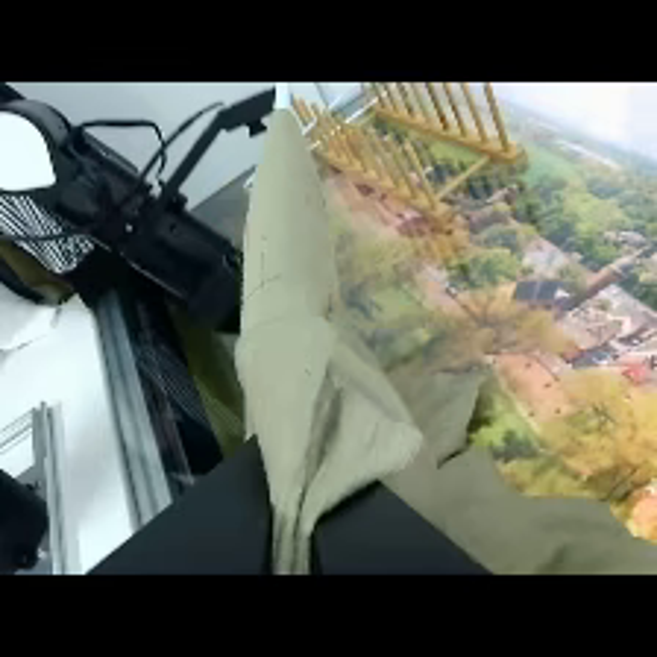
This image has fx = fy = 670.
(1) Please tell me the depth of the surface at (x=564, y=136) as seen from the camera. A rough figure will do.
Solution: 77 centimeters
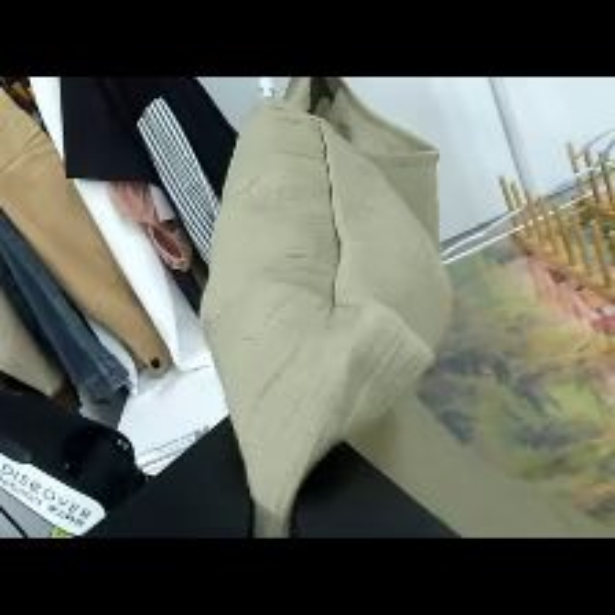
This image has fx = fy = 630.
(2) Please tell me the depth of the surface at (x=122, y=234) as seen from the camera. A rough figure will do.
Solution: 106 centimeters
